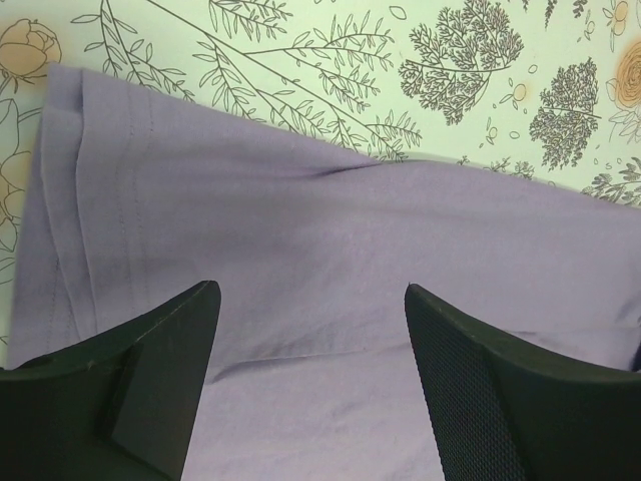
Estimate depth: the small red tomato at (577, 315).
There isn't a small red tomato in this view.
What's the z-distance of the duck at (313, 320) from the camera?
I don't see any duck in this image.
Say the depth of the stitched hem at (76, 220).
14.8 centimetres.
